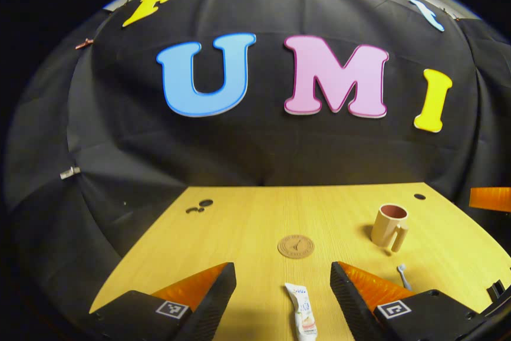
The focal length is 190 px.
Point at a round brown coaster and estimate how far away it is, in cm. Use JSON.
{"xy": [296, 246], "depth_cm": 43.8}
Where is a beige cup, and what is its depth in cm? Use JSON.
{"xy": [389, 227], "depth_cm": 38.6}
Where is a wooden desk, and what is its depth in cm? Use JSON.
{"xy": [260, 219], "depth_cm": 54.7}
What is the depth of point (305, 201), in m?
0.642
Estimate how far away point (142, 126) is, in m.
0.519
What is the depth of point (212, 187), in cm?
74.1
